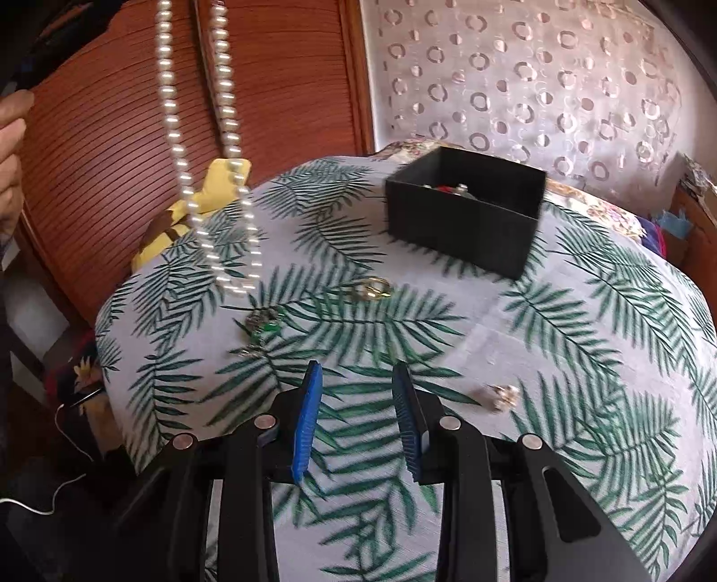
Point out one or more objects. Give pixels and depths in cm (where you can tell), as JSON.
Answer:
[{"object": "leaf-print sheet", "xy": [583, 358], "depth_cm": 13.7}, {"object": "pale earring", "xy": [504, 396], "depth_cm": 12.9}, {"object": "black box", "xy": [466, 215], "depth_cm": 18.6}, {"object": "gold ring", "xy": [372, 289]}]

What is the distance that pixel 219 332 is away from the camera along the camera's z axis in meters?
0.20

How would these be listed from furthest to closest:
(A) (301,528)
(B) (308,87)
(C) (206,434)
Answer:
(B) (308,87) > (C) (206,434) > (A) (301,528)

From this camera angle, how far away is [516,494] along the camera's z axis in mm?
52

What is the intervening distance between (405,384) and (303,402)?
0.126ft

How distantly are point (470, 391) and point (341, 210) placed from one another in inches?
9.30

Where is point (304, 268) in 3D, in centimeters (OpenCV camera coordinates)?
(-4.5, -2.9, 23.5)

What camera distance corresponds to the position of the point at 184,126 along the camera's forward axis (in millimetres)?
602

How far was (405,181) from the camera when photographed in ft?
0.77

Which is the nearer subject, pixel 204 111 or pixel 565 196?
pixel 204 111

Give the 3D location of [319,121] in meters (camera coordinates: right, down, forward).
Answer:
(-0.163, -0.780, 1.000)

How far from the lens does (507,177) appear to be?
0.24 m

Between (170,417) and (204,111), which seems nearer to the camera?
(170,417)

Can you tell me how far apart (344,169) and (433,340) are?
0.33 m

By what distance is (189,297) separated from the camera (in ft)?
0.75

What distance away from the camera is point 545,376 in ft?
0.45

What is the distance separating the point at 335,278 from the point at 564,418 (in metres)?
0.19

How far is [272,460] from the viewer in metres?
0.07
